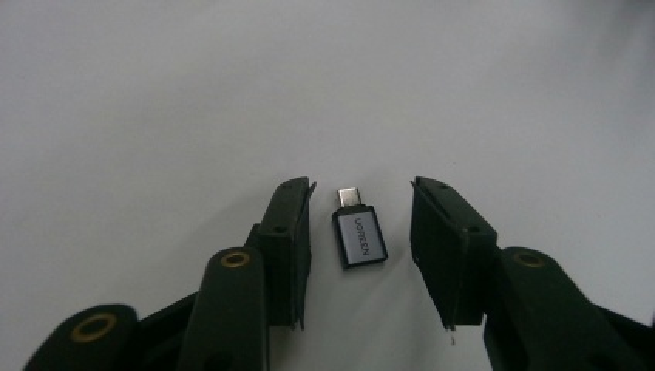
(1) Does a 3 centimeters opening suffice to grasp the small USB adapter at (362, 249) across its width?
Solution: Yes
